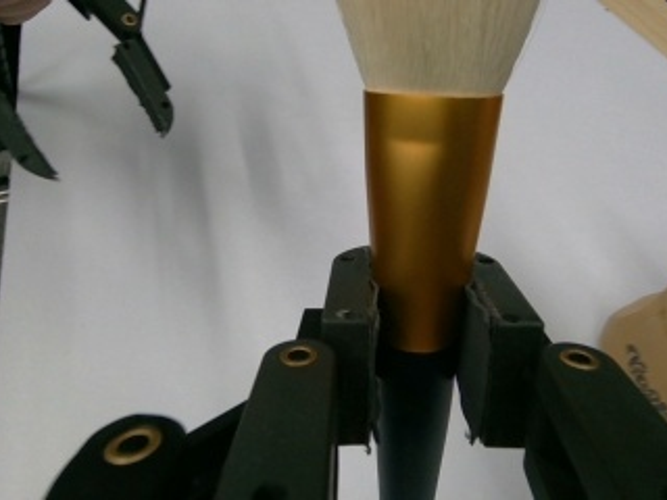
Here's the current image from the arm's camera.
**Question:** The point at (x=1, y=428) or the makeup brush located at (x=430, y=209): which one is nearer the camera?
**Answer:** Looks like the makeup brush located at (x=430, y=209).

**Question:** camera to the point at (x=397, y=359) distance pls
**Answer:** The camera is 8.7 centimeters from the point at (x=397, y=359).

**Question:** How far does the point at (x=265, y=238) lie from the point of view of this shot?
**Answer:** 28.1 centimeters, roughly.

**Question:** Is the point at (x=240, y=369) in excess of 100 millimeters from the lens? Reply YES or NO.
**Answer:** YES.

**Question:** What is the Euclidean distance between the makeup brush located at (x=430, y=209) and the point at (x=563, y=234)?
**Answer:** Close to 22.8 centimeters.

